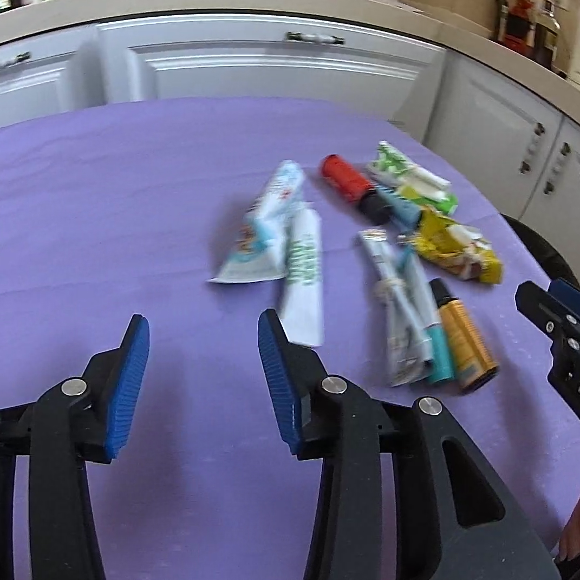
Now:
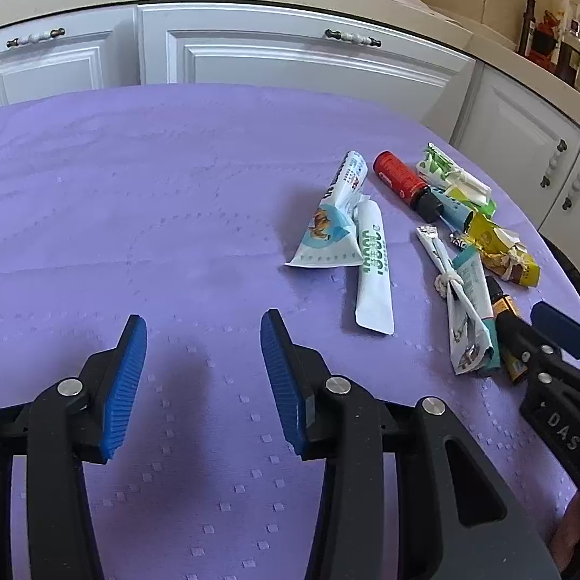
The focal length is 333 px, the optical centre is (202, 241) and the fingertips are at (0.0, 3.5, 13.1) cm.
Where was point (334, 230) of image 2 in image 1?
[257, 244]
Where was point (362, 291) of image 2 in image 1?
[287, 303]
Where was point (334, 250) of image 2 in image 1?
[256, 264]
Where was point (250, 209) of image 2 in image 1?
[186, 226]
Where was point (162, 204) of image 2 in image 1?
[105, 227]
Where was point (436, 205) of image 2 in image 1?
[383, 206]
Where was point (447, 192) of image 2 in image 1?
[398, 191]
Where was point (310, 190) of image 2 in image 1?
[244, 202]
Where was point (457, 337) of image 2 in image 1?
[396, 347]
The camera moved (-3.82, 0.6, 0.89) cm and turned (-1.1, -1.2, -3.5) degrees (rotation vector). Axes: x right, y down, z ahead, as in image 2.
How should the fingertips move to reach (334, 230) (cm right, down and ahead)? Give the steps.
In image 1: (257, 244)
Lens distortion: too large to triangulate
Depth: about 17.2 cm
Right of the camera: about 7.2 cm
Down from the camera: about -0.6 cm
Offset = (right, down, depth) - fingertips = (7.2, -0.6, 17.2) - (0.0, 3.5, 13.1) = (7.2, -4.1, 4.1) cm
Is that point where the fingertips would close? no
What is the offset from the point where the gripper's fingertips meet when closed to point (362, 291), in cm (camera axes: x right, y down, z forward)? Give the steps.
In image 1: (287, 303)
Lens distortion: too large to triangulate
Depth: about 15.9 cm
Right of the camera: about 8.4 cm
Down from the camera: about 2.6 cm
Offset = (right, down, depth) - fingertips = (8.4, 2.6, 15.9) - (0.0, 3.5, 13.1) = (8.4, -0.9, 2.8) cm
Is that point where the fingertips would close? no
